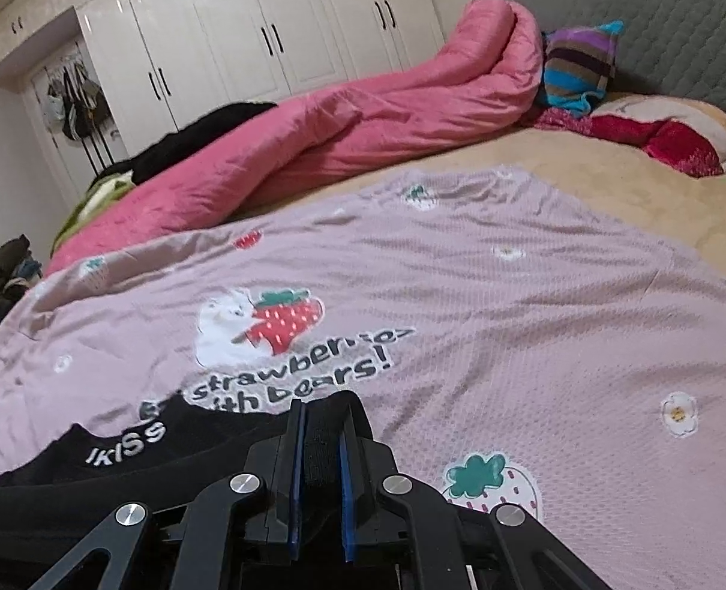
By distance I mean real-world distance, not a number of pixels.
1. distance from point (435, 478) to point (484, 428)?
Straight line: 44 millimeters.
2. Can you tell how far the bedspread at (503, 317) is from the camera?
Roughly 279 millimeters from the viewpoint.
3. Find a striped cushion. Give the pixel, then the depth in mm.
(578, 65), 788 millimeters
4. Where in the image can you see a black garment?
(71, 503)
